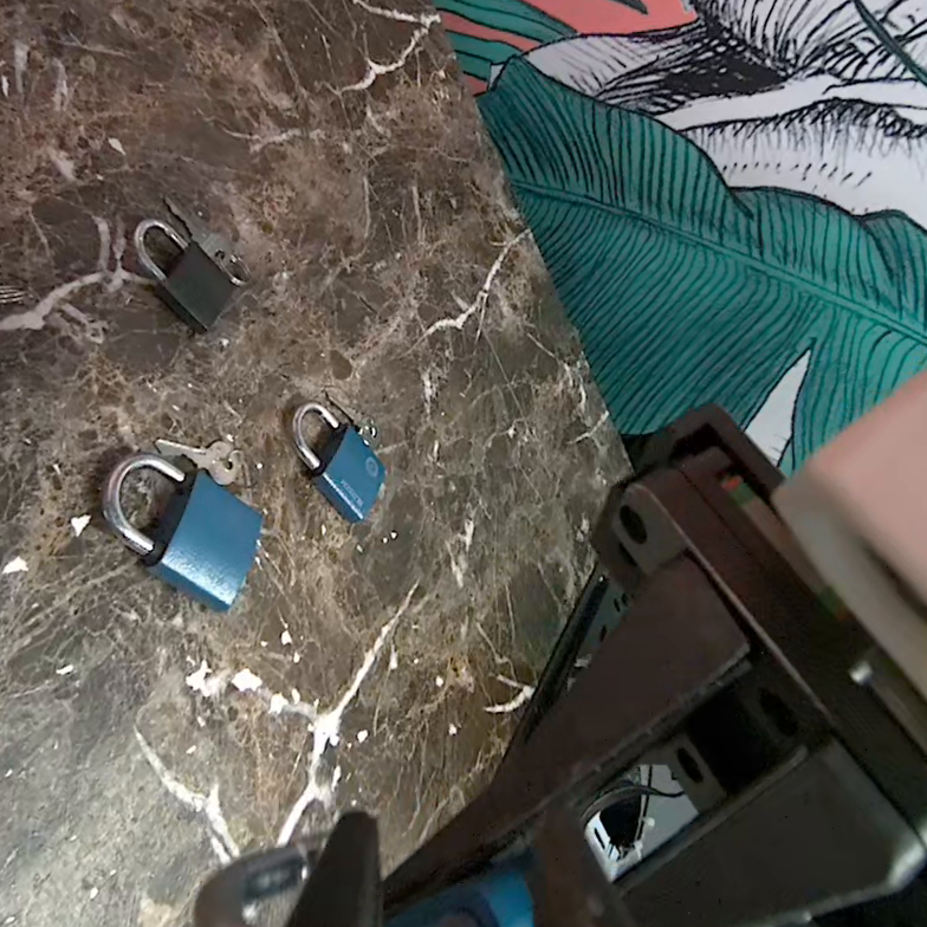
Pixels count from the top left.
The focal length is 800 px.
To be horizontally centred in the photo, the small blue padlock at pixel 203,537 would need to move right.
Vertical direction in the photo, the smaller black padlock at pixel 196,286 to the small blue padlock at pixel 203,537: down.
